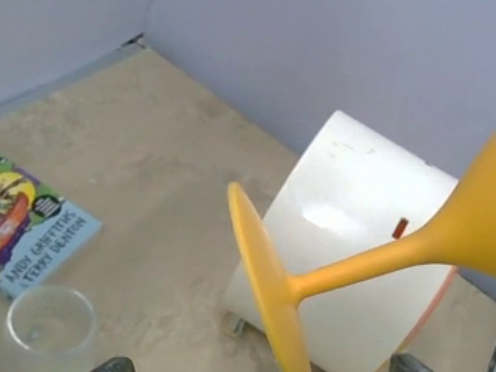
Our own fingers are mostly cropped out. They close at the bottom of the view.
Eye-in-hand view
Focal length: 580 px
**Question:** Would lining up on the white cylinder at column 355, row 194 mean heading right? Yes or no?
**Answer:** yes

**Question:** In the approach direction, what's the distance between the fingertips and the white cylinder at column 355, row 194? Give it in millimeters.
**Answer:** 316

